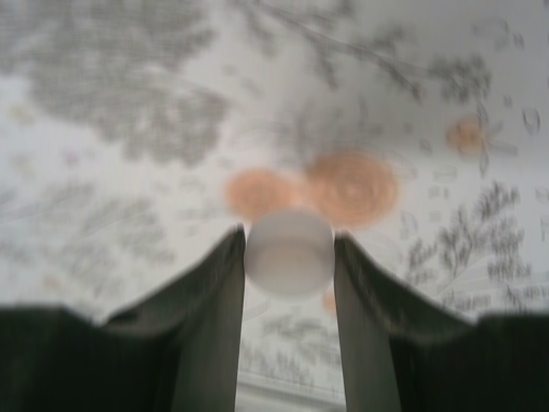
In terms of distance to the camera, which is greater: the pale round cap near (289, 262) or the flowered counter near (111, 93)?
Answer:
Farther: the flowered counter
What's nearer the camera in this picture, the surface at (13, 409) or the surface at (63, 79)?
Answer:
Looks like the surface at (13, 409).
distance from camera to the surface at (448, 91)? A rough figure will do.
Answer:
Roughly 149 millimetres from the viewpoint.
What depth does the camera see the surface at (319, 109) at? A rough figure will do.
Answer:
That's 164 millimetres.
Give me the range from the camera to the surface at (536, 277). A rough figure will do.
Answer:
Roughly 186 millimetres.
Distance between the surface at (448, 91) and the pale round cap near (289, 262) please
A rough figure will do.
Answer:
Close to 85 millimetres.
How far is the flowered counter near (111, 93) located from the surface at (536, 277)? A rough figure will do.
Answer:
Roughly 206 millimetres.
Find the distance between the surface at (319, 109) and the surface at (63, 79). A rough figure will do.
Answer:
Roughly 110 millimetres.
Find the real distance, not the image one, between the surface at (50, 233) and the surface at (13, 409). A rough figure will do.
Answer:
It's about 227 millimetres.
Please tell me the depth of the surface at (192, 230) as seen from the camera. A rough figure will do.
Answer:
The camera is 213 millimetres from the surface at (192, 230).
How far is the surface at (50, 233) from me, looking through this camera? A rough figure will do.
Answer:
The camera is 236 millimetres from the surface at (50, 233).
